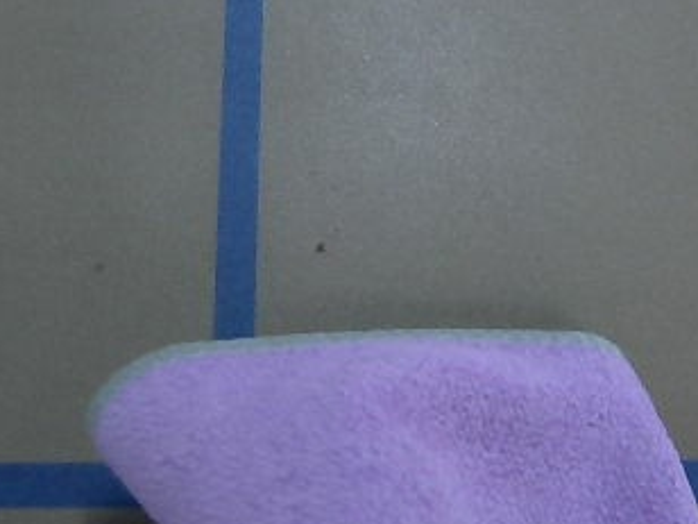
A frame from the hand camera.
Q: What's the depth to the point at (x=515, y=48)? Give it in cm. No need to be exact. Say it as you would aloud.
A: Twenty-eight centimetres.
Q: Estimate how far from the lens the point at (x=234, y=250) is. Give it in cm. No need to be exact. Say it as you would aloud.
A: Twenty-six centimetres.
Q: depth from camera for the point at (x=89, y=246)
Give it in cm. No need to be exact. Say it as you would aloud.
A: Twenty-six centimetres.
Q: Between the point at (x=332, y=359) and the point at (x=361, y=302), what's the distance? Give it in cm. No need to be exact. Say it as you would aloud.
A: Five centimetres.
Q: Give me the range from the camera to the point at (x=332, y=359). Give it in cm. No need to be exact. Say it as you would aloud.
A: Twenty-one centimetres.
Q: Can you tell how far the point at (x=361, y=302) is from the camera? Give it in cm. No need to be exact. Say it as you would aloud.
A: Twenty-six centimetres.
